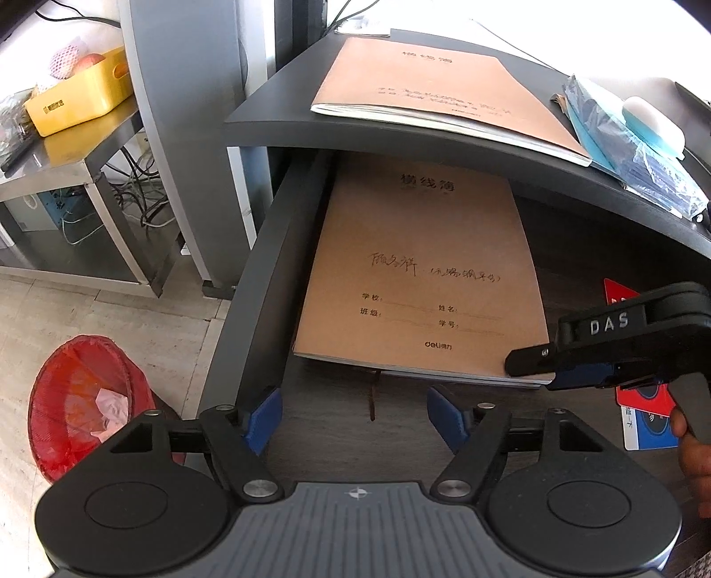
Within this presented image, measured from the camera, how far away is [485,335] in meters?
0.215

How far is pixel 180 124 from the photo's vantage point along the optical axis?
1.278ft

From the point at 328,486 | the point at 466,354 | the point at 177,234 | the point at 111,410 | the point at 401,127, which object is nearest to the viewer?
the point at 328,486

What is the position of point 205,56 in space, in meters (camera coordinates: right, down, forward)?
(-0.200, -0.328, 0.299)

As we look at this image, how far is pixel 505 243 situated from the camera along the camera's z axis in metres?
0.265

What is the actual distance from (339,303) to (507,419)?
0.150 metres

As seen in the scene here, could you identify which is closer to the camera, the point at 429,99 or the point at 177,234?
the point at 429,99

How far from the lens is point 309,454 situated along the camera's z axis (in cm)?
19.9

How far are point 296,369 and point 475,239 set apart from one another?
0.179 m

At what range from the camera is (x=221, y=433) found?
3.14 inches

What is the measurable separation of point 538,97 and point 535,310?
0.732 feet

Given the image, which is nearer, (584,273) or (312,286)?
(312,286)

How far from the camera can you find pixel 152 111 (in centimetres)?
36.5

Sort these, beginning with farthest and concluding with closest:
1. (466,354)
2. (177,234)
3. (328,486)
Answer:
(177,234)
(466,354)
(328,486)

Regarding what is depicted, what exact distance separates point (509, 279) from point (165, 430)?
24.8cm

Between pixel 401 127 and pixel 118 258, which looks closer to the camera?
pixel 401 127

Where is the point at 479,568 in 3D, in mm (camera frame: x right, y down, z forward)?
(19, 41, 37)

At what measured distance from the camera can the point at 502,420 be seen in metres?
0.085

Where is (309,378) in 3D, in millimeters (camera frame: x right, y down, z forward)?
(-34, 49, 225)

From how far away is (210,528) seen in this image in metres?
0.044

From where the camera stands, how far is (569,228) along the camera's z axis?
1.045ft

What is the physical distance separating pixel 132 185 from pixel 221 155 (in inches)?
19.48

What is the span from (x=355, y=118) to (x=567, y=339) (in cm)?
16.4
